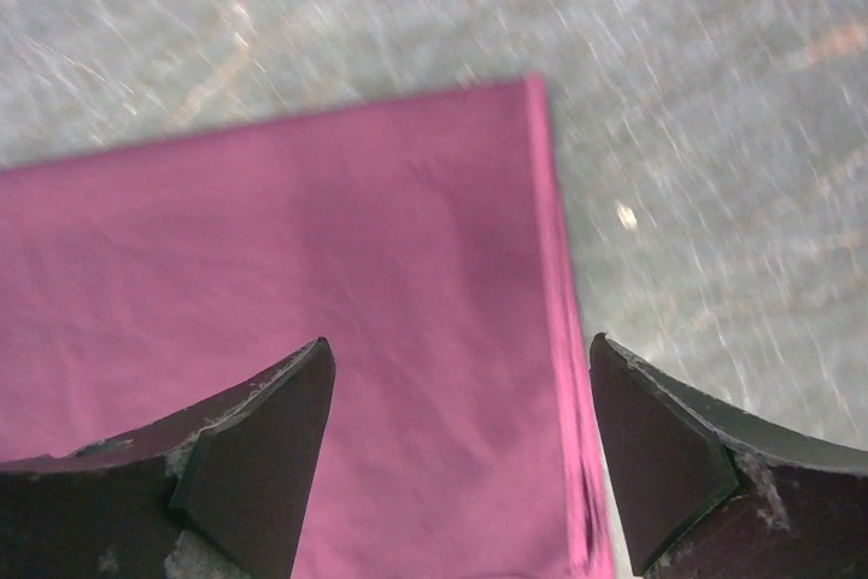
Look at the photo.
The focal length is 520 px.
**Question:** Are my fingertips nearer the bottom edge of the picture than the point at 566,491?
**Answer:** no

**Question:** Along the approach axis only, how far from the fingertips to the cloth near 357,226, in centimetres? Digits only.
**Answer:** 9.3

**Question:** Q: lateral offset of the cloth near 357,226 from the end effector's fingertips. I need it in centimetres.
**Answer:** 4.9 to the left

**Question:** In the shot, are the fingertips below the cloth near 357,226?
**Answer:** yes

